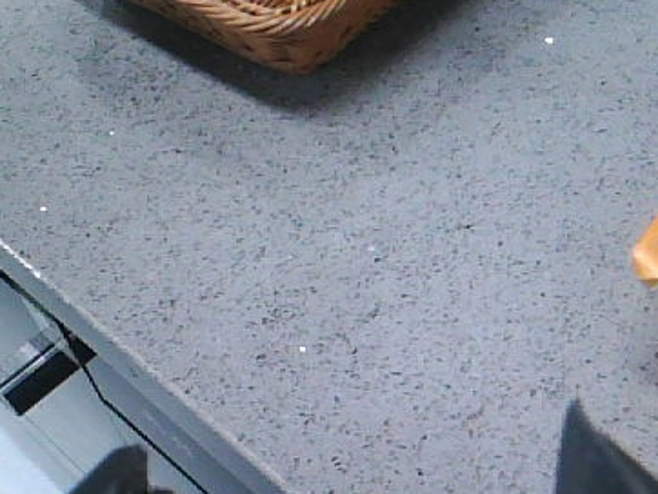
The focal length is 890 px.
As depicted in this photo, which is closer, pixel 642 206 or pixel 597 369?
pixel 597 369

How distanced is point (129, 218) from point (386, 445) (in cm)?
17.9

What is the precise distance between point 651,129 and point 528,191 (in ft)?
0.25

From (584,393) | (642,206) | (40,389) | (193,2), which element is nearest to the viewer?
(584,393)

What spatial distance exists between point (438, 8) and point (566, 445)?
456 mm

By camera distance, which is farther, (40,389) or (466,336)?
(40,389)

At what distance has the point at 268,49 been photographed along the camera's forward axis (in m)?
0.47

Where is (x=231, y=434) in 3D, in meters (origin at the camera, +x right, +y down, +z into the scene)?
(-0.039, 0.076, 0.359)

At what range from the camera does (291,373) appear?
1.233 feet

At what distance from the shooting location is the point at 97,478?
10.1 centimetres

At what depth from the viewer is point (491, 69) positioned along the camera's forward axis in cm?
49.2

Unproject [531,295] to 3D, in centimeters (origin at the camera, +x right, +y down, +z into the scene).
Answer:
(8.9, 2.1, 39.0)

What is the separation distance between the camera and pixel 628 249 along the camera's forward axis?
40.1cm

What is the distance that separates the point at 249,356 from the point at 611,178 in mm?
194

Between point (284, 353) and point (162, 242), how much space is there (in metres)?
0.09

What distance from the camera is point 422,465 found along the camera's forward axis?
1.124 feet

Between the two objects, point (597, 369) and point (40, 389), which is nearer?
point (597, 369)

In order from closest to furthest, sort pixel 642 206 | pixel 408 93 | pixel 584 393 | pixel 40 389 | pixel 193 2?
pixel 584 393, pixel 642 206, pixel 193 2, pixel 408 93, pixel 40 389

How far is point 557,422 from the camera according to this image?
349 mm

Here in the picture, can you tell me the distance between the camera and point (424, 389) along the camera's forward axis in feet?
1.20

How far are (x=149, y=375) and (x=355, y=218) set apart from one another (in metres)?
0.12

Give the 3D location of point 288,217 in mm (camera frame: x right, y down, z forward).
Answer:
(-20, -15, 434)

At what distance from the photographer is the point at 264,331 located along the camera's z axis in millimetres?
391
